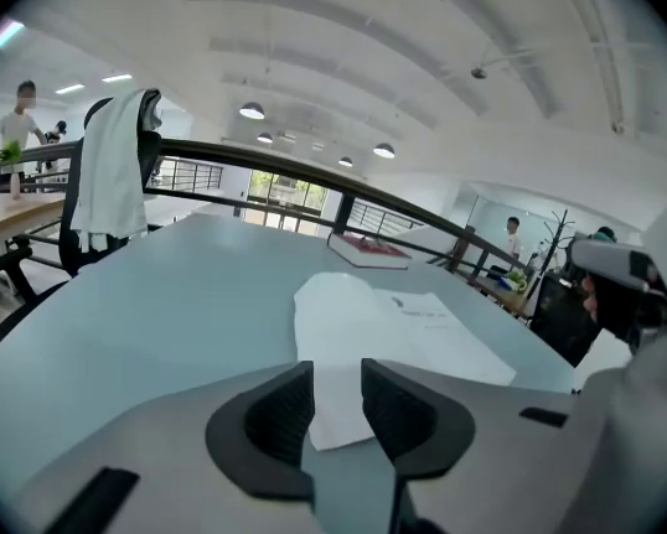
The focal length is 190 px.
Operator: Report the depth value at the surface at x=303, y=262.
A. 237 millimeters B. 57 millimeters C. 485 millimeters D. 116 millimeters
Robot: C. 485 millimeters
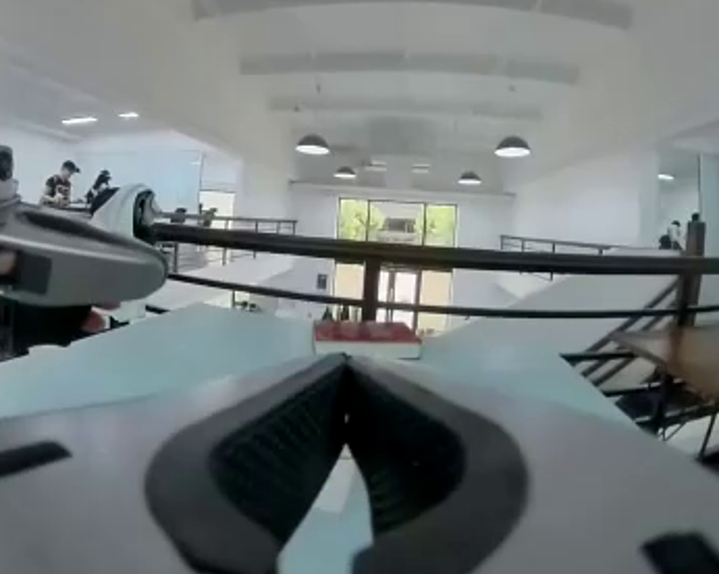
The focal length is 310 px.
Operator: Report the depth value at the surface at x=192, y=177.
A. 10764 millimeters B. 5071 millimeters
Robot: B. 5071 millimeters
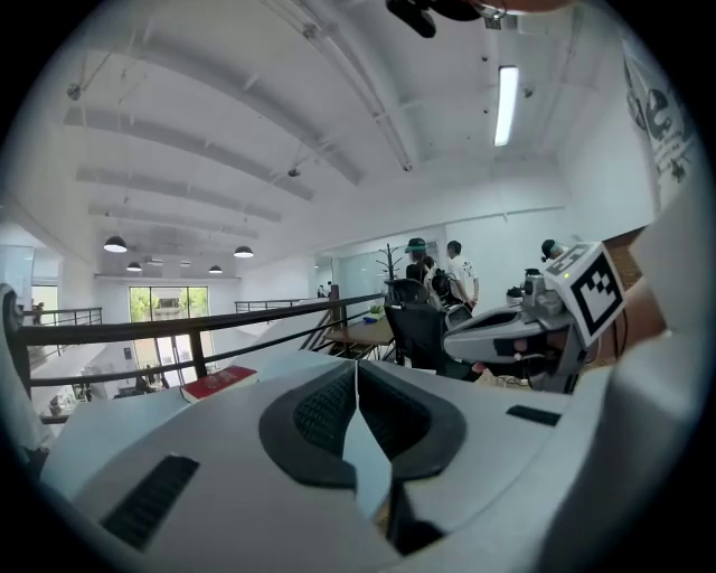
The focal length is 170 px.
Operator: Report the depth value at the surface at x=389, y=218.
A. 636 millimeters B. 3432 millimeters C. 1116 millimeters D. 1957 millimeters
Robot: B. 3432 millimeters
